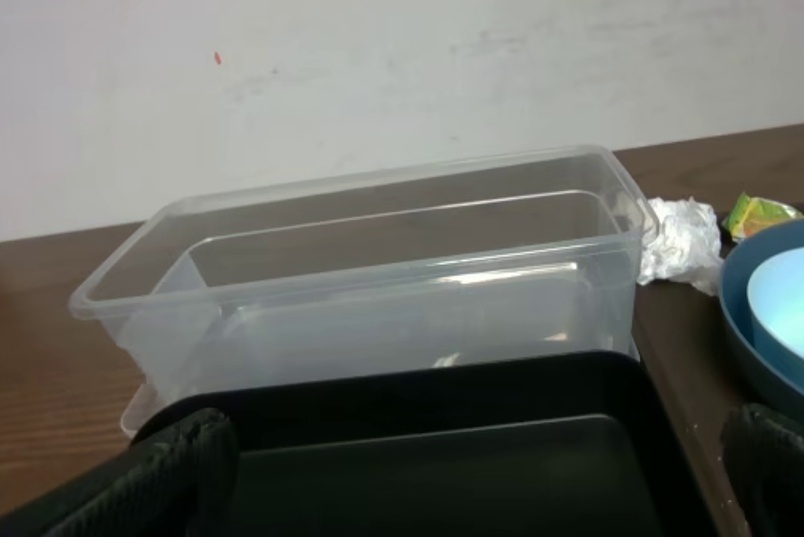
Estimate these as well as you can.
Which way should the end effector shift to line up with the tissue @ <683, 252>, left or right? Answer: right
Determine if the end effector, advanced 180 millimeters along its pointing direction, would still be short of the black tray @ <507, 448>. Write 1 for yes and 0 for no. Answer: 0
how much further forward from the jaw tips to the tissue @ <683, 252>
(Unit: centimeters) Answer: 27.0
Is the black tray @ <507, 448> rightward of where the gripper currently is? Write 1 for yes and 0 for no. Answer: 1
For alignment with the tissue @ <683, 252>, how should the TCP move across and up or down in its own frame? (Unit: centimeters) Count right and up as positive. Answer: [15.2, -9.7]
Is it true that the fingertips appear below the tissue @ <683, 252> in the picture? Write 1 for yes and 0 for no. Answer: 1
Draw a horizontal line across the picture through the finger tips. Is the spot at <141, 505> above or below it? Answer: below
